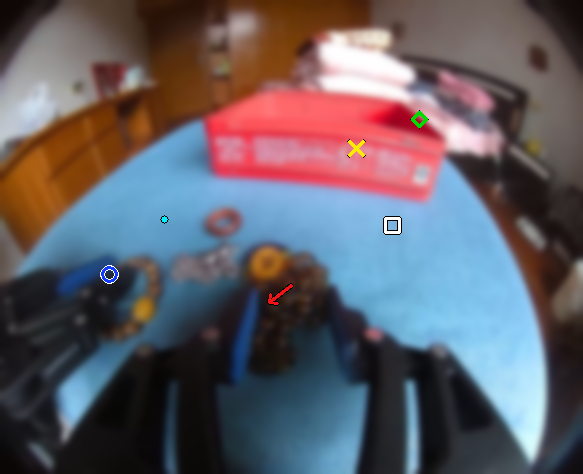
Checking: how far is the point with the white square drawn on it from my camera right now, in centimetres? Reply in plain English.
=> Approximately 17.4 centimeters.
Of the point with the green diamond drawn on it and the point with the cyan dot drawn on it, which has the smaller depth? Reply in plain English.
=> It looks like the point with the cyan dot drawn on it is nearer.
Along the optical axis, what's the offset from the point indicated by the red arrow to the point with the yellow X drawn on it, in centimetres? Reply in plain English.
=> About 7.1 centimeters further away.
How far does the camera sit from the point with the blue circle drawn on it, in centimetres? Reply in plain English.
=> 11.2 centimeters.
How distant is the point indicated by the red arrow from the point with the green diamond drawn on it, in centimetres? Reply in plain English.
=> I get 28.6 centimeters.
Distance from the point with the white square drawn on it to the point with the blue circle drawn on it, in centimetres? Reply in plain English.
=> It's about 22.0 centimeters.
